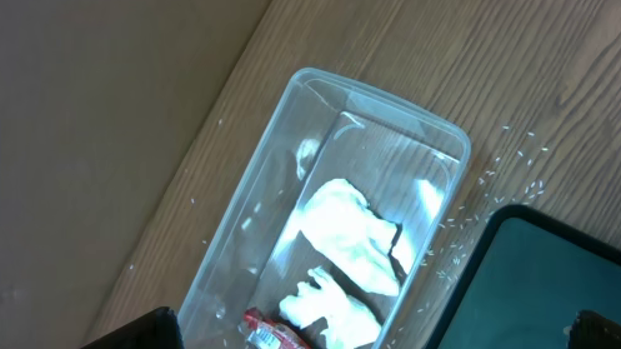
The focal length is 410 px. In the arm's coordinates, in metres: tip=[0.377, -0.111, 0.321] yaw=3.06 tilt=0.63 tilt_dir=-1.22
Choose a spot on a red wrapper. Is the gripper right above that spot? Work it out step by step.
Red wrapper: at (274, 339)
Going straight down, the gripper lands at: (469, 259)
Offset right in the picture ~ -0.207 m
Offset up in the picture ~ -0.090 m
Picture right, in the arm's axes = (cos(yaw), sin(yaw)) = (cos(3.06), sin(3.06)) = (-0.997, 0.082)
Picture up, in the arm's axes = (-sin(yaw), cos(yaw)) = (-0.082, -0.997)
Move = offset right * picture right + offset up * picture up = -0.207 * (-0.997, 0.082) + (-0.090) * (-0.082, -0.997) = (0.214, 0.073) m
Goal = tip + move = (0.377, -0.111) + (0.214, 0.073) = (0.591, -0.038) m
Distance to move = sqrt(0.214**2 + 0.073**2) = 0.226 m
Lined up (within 0.02 m)? 0.226 >= 0.02, so no
